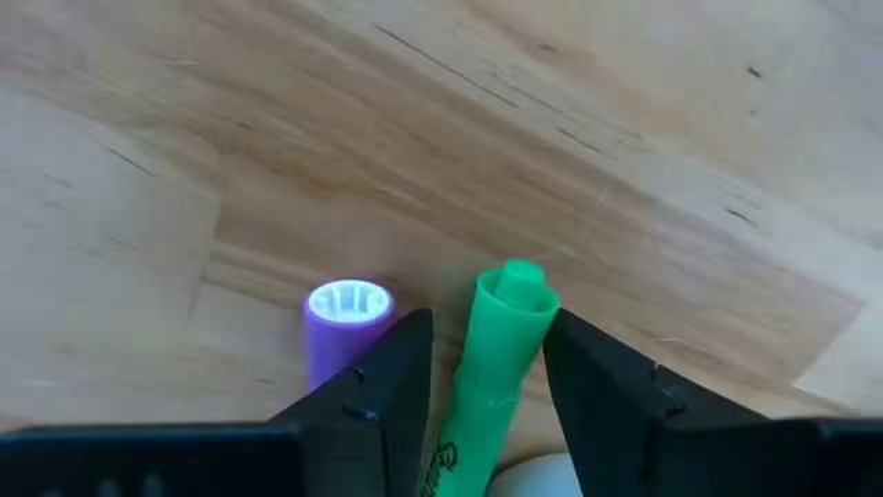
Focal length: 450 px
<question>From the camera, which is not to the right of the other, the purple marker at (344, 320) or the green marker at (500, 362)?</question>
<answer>The purple marker.</answer>
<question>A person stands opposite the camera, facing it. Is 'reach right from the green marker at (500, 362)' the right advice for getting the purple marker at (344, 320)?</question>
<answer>Yes.</answer>
